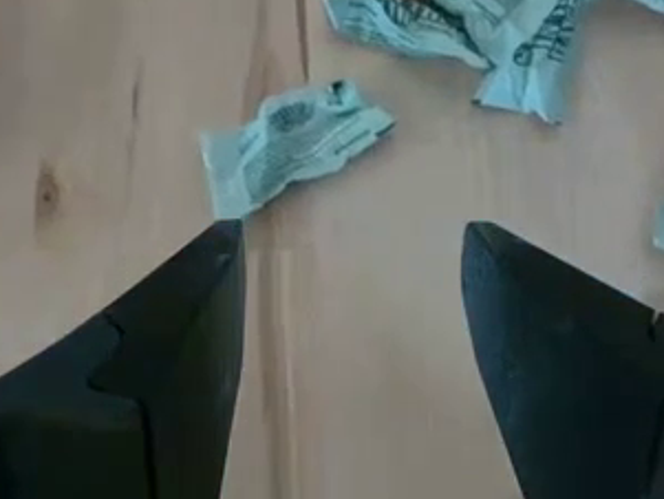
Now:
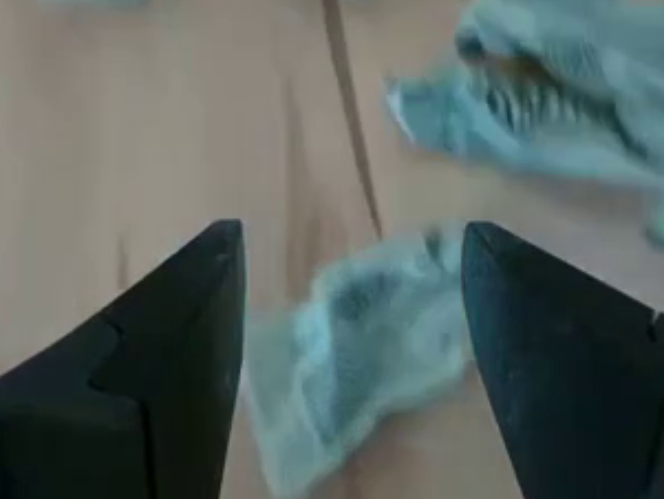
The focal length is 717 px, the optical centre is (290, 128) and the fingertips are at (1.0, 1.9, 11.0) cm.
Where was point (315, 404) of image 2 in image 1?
[250, 179]
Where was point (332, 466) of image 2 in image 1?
[254, 208]
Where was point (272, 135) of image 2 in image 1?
[245, 15]
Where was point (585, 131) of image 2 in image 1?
[442, 30]
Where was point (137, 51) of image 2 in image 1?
out of view
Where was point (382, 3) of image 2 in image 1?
out of view
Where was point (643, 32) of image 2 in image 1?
out of view
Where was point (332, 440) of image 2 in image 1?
[257, 198]
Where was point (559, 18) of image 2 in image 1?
out of view
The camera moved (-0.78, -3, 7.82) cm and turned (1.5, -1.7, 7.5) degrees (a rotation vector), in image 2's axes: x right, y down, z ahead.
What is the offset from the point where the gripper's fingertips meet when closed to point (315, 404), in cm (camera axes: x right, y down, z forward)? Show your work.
Same point in image 1: (250, 179)
Lens distortion: small
With the camera's turn undone = (250, 179) rotated by (-1.5, 1.7, -7.5) degrees = (279, 201)
Disparity in y = 201 - 404 = -203 px
Pixels from centre = 201 - 128 = 73 px
Depth = (focal length * move down - pixels from centre * move ahead) / disparity = (717 * (-3) - 73 * 7.82) / (-203) = (-2151 - 570.86) / (-203) = -2721.86 / (-203) = 13.4 cm
Right of the camera = (x - centre x) * depth / focal length = (315 - 290) * 13.4 / 717 = 0.5 cm
Down from the camera = (y - centre y) * depth / focal length = (404 - 128) * 13.4 / 717 = 5.2 cm
Offset = (right, down, depth) - fingertips = (0.5, 5.2, 13.4) - (1.0, 1.9, 11.0) = (-0.5, 3.3, 2.4) cm
Is that point where the fingertips would close? no
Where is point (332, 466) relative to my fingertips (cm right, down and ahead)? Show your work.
Same point in image 1: (254, 208)
Lens distortion: small
With the camera's turn undone = (254, 208) rotated by (-1.5, 1.7, -7.5) degrees = (287, 230)
Disparity in y = 230 - 466 = -236 px
Pixels from centre = 230 - 128 = 102 px
Depth = (focal length * move down - pixels from centre * move ahead) / disparity = (717 * (-3) - 102 * 7.82) / (-236) = (-2151 - 797.64) / (-236) = -2948.64 / (-236) = 12.5 cm
Right of the camera = (x - centre x) * depth / focal length = (332 - 290) * 12.5 / 717 = 0.7 cm
Down from the camera = (y - centre y) * depth / focal length = (466 - 128) * 12.5 / 717 = 5.9 cm
Offset = (right, down, depth) - fingertips = (0.7, 5.9, 12.5) - (1.0, 1.9, 11.0) = (-0.3, 4.0, 1.5) cm
Is that point where the fingertips would close? no
